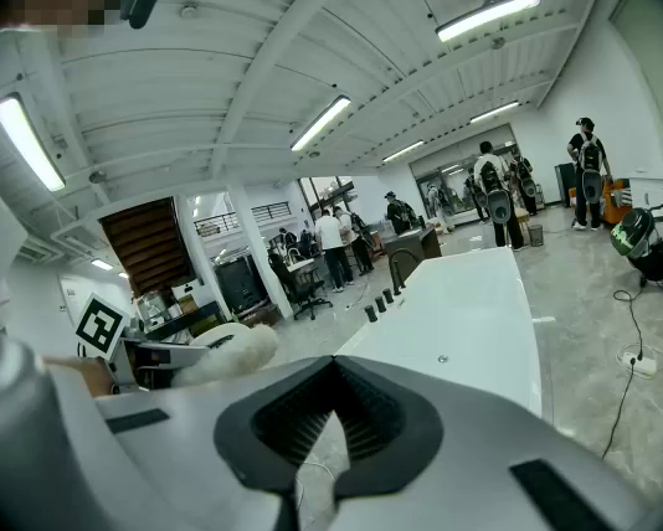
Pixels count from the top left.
So how far away from us is the bathtub at pixel x=462, y=312 in this picture? Measure in centimeters.
approximately 125 centimetres
depth check: the spot at x=411, y=289 beyond the spot at x=273, y=148?
nope
From where this photo was taken, how far away is the spot at x=421, y=107? Measure in centimeters.
approximately 259 centimetres
Depth reading at the spot at x=166, y=232? Measure in centimeters.
approximately 266 centimetres
Using depth, how far is the spot at x=482, y=316 from the spot at x=166, y=232? Measure in centimeters.
approximately 434 centimetres
Which one is closer up, the spot at x=482, y=316 or the spot at x=289, y=334?
the spot at x=482, y=316
Tell me how far into the scene the spot at x=405, y=107 sits, measured from the camera. Measure in centimeters.
approximately 254 centimetres
